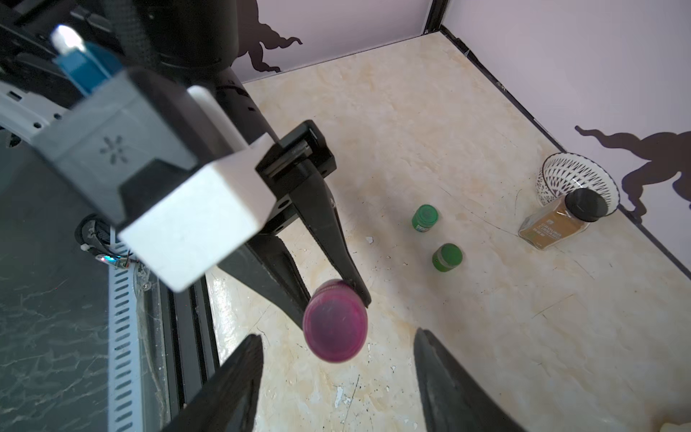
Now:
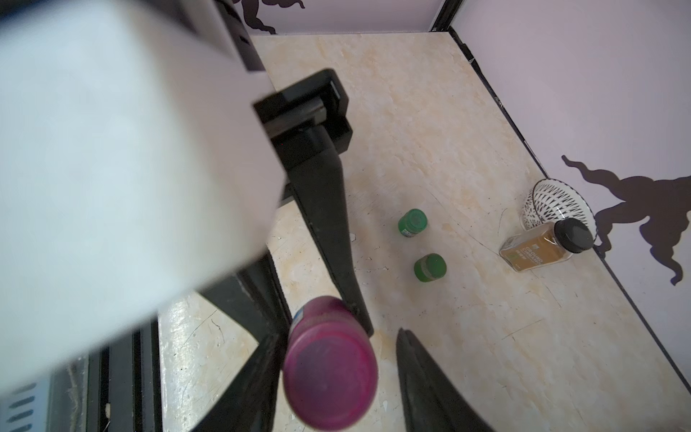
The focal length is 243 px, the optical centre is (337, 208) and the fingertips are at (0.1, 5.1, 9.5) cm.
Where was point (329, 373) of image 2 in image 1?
[333, 323]
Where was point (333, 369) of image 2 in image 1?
[335, 320]
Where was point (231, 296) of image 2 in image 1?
[264, 283]
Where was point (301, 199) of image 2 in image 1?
[300, 211]
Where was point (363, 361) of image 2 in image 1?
[355, 313]
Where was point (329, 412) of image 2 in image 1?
[337, 350]
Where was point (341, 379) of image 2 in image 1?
[342, 326]
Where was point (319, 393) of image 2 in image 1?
[328, 338]
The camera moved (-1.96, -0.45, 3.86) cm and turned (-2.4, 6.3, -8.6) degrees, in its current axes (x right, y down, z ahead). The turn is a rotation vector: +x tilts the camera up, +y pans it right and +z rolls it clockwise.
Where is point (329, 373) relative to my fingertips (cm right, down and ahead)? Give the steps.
Same point in image 1: (333, 323)
Lens distortion: small
With the camera's turn undone = (333, 323) rotated by (2.4, -6.3, 8.6) degrees = (290, 308)
Shift in y = 308 - 373 = -65 px
Pixels from centre = 308 - 208 = 100 px
Depth = (focal length × move down - pixels from centre × move ahead) / shift = (243 × (-0.45) - 100 × 3.86) / (-65) = (-109.35 - 386) / (-65) = -495.35 / (-65) = 7.6 cm
Right of the camera ≈ -0.2 cm
Down from the camera ≈ 4.9 cm
Offset = (right, down, depth) - fingertips = (-0.2, 4.9, 7.6) - (0.1, 5.1, 9.5) = (-0.3, -0.2, -1.9) cm
Is that point where the fingertips would close? maybe
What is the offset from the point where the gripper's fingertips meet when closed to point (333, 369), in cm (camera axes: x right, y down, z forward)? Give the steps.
Same point in image 1: (335, 320)
Lens distortion: small
With the camera's turn undone = (335, 320) rotated by (2.4, -6.3, 8.6) degrees = (293, 305)
Shift in y = 305 - 369 = -64 px
Pixels from centre = 305 - 208 = 97 px
Depth = (focal length × move down - pixels from centre × move ahead) / shift = (243 × (-0.45) - 97 × 3.86) / (-64) = (-109.35 - 374.42) / (-64) = -483.77 / (-64) = 7.6 cm
Right of the camera ≈ -0.1 cm
Down from the camera ≈ 4.7 cm
Offset = (right, down, depth) - fingertips = (-0.1, 4.7, 7.6) - (0.1, 5.1, 9.5) = (-0.2, -0.4, -1.9) cm
Is that point where the fingertips would close? maybe
